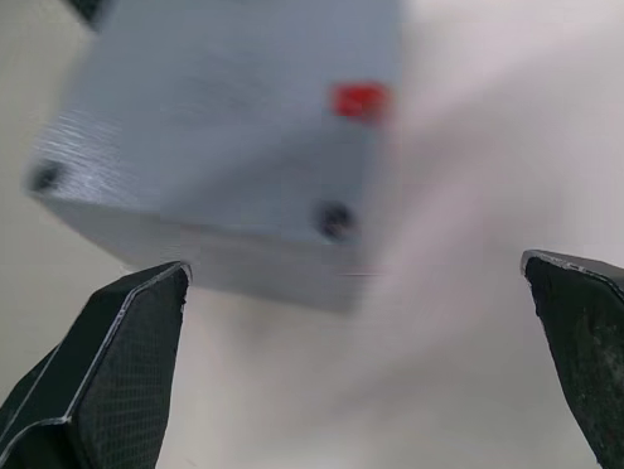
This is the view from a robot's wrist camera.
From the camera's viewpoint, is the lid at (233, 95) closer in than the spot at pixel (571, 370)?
No
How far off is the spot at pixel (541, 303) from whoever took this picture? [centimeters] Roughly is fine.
I'd say 10 cm.
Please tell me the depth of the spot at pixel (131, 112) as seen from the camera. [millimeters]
Depth: 113 mm.
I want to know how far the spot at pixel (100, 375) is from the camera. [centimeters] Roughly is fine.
Estimated at 6 cm.
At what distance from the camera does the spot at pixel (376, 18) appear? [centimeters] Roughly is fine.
I'd estimate 12 cm.
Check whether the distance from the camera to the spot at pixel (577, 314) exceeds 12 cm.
No
